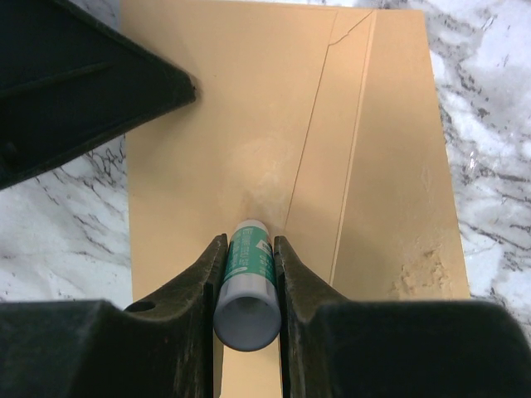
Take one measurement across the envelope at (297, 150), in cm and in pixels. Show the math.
Actual size ~ 15.1 cm
Endpoints: (127, 150), (444, 150)
Size in pixels = 444 - 127 = 317 px
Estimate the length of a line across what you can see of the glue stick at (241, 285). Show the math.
Actual size ~ 1.7 cm
Endpoints: (221, 285), (275, 285)
Size in pixels = 275 - 221 = 54 px
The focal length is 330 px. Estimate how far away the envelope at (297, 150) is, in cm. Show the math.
Distance = focal length * actual size / size in pixels = 330 * 15.1 / 317 = 15.7 cm
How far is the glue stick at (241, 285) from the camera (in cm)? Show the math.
Distance = focal length * actual size / size in pixels = 330 * 1.7 / 54 = 10.4 cm
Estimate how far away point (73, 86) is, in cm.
10.8
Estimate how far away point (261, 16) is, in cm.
13.7
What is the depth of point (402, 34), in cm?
13.2
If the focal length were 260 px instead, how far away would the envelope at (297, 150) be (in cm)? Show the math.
Distance = focal length * actual size / size in pixels = 260 * 15.1 / 317 = 12.4 cm
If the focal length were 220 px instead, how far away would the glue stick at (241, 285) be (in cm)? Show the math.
Distance = focal length * actual size / size in pixels = 220 * 1.7 / 54 = 6.9 cm
